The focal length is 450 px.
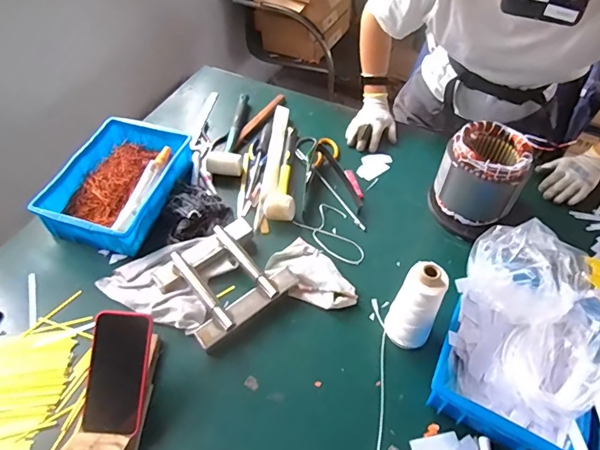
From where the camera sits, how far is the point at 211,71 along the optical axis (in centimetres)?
123.7

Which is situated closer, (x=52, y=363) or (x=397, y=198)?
(x=52, y=363)

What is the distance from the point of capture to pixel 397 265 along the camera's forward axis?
33.60 inches

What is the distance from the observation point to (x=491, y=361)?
0.68 metres

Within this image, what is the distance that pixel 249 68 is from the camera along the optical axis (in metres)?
2.09

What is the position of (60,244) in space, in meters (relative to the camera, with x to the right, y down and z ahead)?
(-0.448, 0.035, 0.842)

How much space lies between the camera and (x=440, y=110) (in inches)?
43.71

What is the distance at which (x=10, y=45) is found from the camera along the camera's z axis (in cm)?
118.0

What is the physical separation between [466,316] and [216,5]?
61.58 inches

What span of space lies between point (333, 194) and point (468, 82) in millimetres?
442

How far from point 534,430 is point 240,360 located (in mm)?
441

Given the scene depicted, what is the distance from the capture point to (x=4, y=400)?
26.41 inches

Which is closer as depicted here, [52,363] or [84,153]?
[52,363]

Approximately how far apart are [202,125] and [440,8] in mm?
593

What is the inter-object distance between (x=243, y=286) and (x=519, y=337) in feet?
1.50

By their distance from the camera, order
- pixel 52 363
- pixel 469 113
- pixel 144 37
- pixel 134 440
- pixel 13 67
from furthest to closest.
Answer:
pixel 144 37 → pixel 13 67 → pixel 469 113 → pixel 52 363 → pixel 134 440

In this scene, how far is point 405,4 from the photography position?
35.89 inches

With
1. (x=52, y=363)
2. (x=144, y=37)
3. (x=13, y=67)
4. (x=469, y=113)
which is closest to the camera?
(x=52, y=363)

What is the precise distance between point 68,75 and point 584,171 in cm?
148.0

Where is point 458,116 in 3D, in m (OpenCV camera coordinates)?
(0.391, -0.269, 1.083)

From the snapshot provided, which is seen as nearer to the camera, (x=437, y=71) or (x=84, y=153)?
(x=84, y=153)

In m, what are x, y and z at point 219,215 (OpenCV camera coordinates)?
(-0.157, -0.020, 0.874)

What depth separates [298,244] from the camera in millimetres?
863
